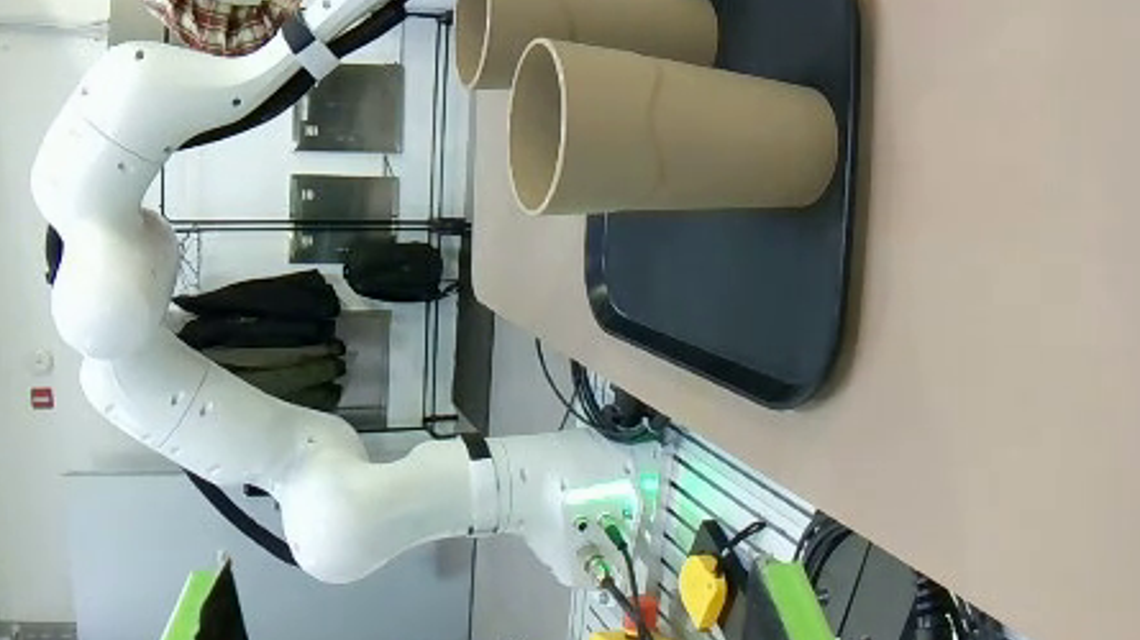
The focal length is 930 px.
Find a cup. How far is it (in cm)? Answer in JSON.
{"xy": [610, 131], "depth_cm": 40.7}
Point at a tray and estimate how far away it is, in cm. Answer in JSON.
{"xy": [731, 293], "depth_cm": 56.4}
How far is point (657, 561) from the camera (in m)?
0.949
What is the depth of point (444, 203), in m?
4.331
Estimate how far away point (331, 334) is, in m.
4.044
